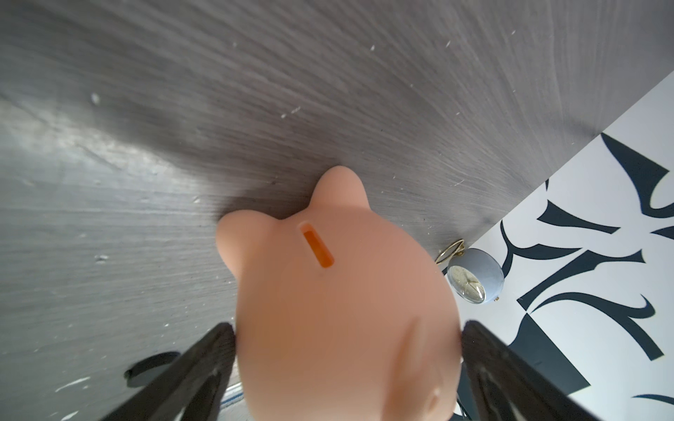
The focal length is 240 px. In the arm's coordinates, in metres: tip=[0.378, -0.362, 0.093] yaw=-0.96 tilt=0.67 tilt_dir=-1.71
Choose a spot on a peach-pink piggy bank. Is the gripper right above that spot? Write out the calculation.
Peach-pink piggy bank: pixel (349, 331)
Where the gripper would land: (278, 205)
Gap right in the picture ≈ 0.000 m
Gap up in the picture ≈ 0.024 m (measured parallel to the ground, though from here the point appears below the landing spot)
Picture right, in the arm's axes = (cos(yaw), sin(yaw)) = (cos(-0.96), sin(-0.96)) = (0.574, -0.819)
Picture up, in the arm's axes = (-sin(yaw), cos(yaw)) = (0.819, 0.574)
Move = gap right · picture right + gap up · picture up = 0.000 · (0.574, -0.819) + 0.024 · (0.819, 0.574) = (0.020, 0.014) m
Goal = tip + move = (0.378, -0.362) + (0.020, 0.014) = (0.398, -0.348) m
Length of the move = √(0.020² + 0.014²) = 0.024 m
Lined up (within 0.02 m)? 0.024 ≥ 0.02, so no
